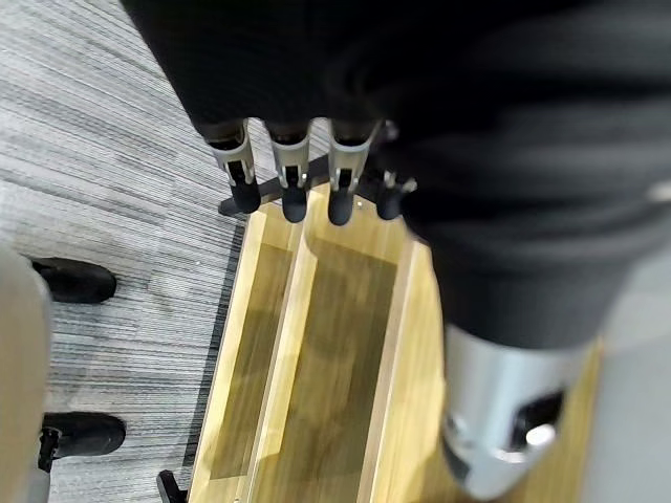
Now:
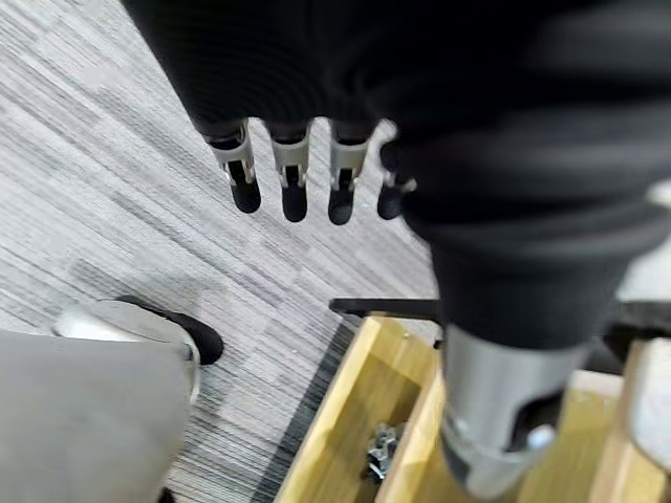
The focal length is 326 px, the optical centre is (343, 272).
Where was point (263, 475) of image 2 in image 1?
[203, 374]
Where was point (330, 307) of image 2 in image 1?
[220, 212]
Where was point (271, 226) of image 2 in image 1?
[122, 139]
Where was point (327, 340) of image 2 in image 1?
[227, 244]
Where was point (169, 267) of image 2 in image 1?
[16, 212]
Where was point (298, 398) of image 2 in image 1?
[215, 303]
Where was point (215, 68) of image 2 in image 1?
on the gripper
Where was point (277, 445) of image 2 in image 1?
[208, 347]
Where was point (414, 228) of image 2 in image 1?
on the gripper
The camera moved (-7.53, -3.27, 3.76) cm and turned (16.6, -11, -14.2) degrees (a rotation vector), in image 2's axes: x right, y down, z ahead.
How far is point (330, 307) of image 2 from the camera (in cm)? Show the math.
Match in image 1: (220, 212)
Lens distortion: small
Corrected for the turn = (220, 212) rotated by (-16.6, 11, 14.2) degrees = (295, 288)
Shift in x = 295 − 330 = -35 px
Pixels from centre = 295 − 343 = -48 px
Depth = (focal length × move right − pixels from centre × move ahead) ÷ shift = (326 × (-7.53) − (-48) × 3.76) ÷ (-35) = (-2454.78 − (-180.48)) ÷ (-35) = -2274.3 ÷ (-35) = 65.0 cm
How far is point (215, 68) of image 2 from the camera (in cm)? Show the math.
Match in image 1: it moves with the camera, so can't triangulate
Depth ≈ 6.2 cm
